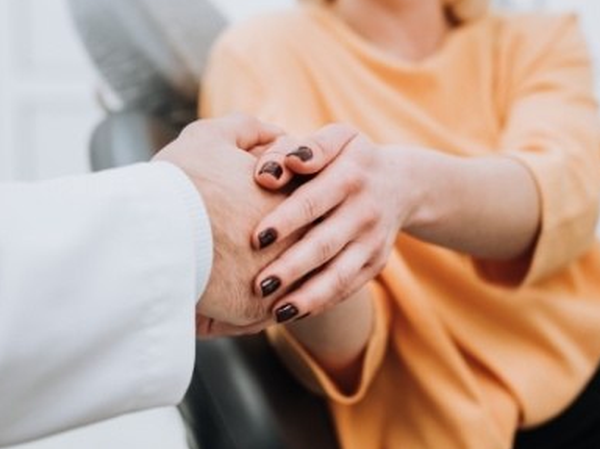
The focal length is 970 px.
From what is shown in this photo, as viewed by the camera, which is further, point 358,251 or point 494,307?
point 494,307

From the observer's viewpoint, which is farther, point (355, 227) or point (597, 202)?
point (597, 202)

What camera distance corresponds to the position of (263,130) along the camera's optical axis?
0.69 meters

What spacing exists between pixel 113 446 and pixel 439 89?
1773 mm

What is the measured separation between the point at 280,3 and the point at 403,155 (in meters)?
2.33

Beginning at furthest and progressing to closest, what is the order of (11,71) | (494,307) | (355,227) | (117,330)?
(11,71), (494,307), (355,227), (117,330)

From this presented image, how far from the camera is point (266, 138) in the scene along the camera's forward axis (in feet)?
2.28

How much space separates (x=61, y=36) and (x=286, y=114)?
3229 millimetres

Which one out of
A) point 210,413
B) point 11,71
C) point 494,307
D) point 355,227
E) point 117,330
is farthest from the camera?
point 11,71

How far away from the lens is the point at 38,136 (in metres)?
3.93

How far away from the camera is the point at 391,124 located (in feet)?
3.17

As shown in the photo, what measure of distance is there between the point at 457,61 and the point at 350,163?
427 mm

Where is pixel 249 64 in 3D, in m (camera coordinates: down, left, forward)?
(-0.16, 0.05, 0.96)

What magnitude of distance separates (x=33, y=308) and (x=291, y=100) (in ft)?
1.76

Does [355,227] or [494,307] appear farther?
[494,307]

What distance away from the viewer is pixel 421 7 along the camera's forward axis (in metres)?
1.11

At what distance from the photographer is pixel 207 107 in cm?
95

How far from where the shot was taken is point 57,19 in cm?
392

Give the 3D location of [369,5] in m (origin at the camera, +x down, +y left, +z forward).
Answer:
(-0.24, -0.08, 1.08)

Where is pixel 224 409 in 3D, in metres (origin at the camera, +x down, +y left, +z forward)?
(0.15, 0.06, 0.78)

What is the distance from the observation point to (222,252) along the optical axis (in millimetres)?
574

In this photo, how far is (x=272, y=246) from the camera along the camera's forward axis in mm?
609

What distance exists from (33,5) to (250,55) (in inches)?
126
